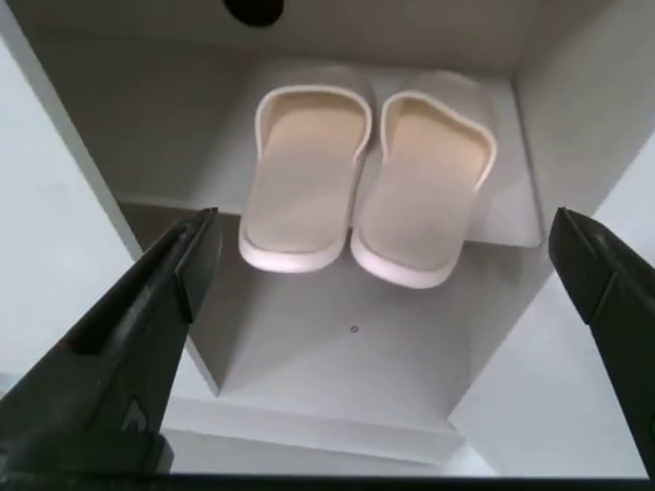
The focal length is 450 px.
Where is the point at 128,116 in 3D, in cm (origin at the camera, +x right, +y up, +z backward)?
(-17.7, 11.6, -41.1)

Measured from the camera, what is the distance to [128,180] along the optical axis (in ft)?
1.219

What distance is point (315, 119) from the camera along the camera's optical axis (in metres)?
0.367

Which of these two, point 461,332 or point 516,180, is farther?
point 461,332

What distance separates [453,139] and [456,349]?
268mm

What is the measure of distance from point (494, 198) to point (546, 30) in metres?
0.164

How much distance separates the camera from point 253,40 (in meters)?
0.479

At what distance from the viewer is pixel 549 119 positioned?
337mm

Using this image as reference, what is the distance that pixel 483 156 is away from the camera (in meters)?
0.340

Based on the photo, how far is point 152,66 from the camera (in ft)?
1.477

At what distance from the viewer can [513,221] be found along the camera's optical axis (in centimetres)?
33.0

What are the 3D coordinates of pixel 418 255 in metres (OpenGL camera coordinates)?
(0.062, -0.007, -0.299)

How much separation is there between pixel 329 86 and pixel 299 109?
33 millimetres

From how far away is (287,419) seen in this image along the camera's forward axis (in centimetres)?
47.4

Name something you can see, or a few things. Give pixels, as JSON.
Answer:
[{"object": "cream slippers", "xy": [418, 198]}]

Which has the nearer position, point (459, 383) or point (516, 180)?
point (516, 180)

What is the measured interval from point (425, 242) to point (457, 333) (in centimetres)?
25.5
